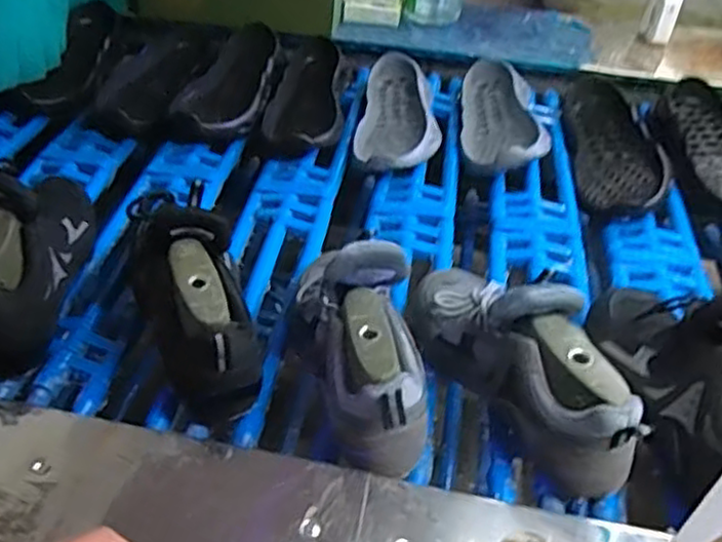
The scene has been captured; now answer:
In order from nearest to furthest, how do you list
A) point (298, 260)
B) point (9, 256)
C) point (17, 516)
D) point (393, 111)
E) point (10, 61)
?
point (17, 516) < point (9, 256) < point (298, 260) < point (10, 61) < point (393, 111)

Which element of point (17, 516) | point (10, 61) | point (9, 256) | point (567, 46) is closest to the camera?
point (17, 516)

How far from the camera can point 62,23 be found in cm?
96.8

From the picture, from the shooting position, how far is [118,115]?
0.878 meters

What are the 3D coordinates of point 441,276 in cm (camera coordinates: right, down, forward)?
(7.3, 0.5, 66.8)

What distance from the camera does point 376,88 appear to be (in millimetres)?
1035

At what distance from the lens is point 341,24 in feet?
3.813

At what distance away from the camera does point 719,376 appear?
54.3cm

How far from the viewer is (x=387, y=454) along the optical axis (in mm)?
520

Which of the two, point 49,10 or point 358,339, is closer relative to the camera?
point 358,339

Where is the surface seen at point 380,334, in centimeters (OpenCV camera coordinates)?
(1.4, 4.6, 52.2)

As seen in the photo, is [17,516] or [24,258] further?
[24,258]

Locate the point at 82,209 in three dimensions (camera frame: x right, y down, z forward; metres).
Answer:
(-0.289, -0.064, 0.718)

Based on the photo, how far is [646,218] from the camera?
892 millimetres

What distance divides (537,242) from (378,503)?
402 millimetres

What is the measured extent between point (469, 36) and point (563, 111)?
0.228 m

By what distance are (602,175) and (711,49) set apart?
43.0cm

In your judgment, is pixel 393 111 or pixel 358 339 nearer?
pixel 358 339

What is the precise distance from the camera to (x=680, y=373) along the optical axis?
1.896 feet

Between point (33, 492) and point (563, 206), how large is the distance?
2.120ft

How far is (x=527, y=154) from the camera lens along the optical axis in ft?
2.836

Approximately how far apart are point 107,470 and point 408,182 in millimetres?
523

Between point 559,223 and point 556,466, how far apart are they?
365 millimetres
